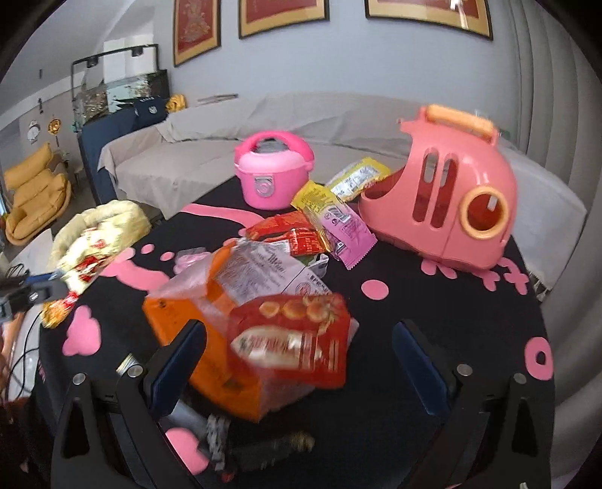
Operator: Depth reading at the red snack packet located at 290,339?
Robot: 13.0 cm
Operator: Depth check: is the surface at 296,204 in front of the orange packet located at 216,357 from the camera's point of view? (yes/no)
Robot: no
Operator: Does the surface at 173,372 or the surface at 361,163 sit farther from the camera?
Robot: the surface at 361,163
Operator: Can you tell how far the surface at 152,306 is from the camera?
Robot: 16.0 cm
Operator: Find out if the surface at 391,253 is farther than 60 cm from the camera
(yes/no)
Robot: no
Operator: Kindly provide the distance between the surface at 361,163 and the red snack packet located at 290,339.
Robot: 28.2 cm
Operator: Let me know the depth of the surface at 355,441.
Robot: 11.7 cm
